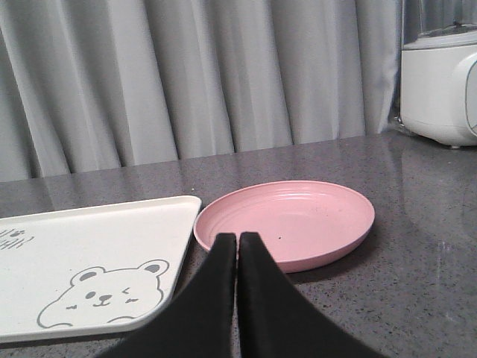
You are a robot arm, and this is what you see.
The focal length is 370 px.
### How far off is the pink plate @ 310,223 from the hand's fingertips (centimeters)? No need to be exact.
33 cm away.

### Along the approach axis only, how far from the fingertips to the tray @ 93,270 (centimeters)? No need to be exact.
Approximately 24 cm.

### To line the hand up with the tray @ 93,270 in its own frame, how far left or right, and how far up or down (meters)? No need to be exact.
It's 0.16 m left and 0.18 m down in the gripper's frame.

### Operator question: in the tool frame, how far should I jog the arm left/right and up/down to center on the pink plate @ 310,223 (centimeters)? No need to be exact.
You'd move 9 cm right and 14 cm down.

